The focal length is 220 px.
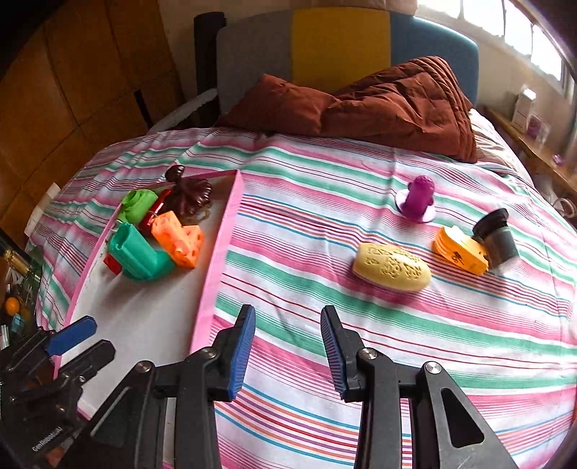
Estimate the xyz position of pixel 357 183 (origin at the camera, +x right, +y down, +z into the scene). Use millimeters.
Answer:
(90, -88, 264)

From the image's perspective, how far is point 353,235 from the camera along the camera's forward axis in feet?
0.705

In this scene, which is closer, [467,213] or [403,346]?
[403,346]

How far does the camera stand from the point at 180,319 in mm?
173

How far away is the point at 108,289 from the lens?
200mm

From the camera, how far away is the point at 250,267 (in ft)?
0.660

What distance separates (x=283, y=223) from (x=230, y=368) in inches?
6.98

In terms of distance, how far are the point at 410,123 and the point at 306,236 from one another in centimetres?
26.9

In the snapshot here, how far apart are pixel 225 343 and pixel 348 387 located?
5.1cm

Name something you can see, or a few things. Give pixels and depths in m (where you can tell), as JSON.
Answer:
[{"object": "dark cylinder", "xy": [496, 235]}, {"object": "brown quilt", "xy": [379, 101], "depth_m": 0.281}, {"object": "purple toy", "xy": [418, 197], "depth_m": 0.216}, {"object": "pink-rimmed white tray", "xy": [231, 217], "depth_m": 0.221}]

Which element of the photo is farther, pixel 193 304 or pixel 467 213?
pixel 467 213

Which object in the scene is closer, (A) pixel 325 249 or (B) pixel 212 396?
(B) pixel 212 396

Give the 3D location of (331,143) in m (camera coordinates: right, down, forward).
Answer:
(0.072, -0.175, 0.321)

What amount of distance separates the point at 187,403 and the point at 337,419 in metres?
0.124

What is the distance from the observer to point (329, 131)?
316 mm

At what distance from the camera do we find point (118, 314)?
0.180 m

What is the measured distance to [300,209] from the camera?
240 mm

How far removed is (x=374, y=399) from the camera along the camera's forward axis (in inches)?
2.06
